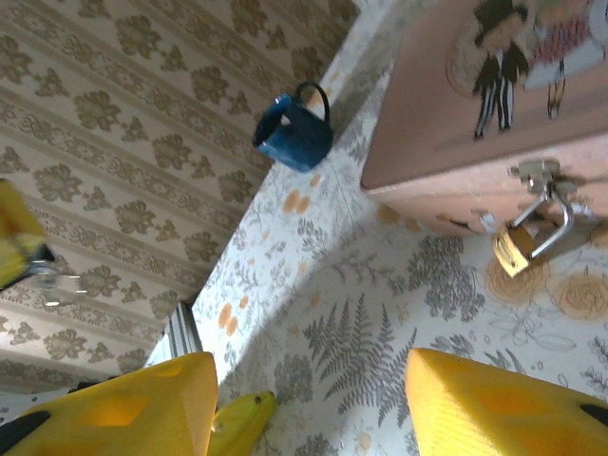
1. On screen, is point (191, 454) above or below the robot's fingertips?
below
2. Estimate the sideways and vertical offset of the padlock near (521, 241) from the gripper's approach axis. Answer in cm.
right 13.1; down 3.1
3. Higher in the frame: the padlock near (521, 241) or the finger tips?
the padlock near (521, 241)
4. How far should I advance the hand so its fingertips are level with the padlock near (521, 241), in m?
0.130
